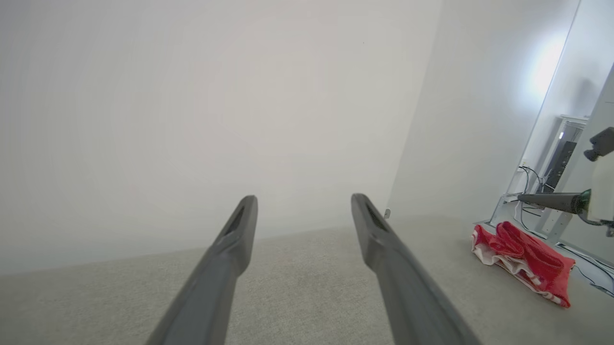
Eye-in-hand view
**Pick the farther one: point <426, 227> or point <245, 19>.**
Point <426, 227>

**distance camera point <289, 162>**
20.4 inches

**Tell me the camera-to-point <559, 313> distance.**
11.8 inches

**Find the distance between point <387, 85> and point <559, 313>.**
19.7 inches

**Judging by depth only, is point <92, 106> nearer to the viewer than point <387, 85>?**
Yep

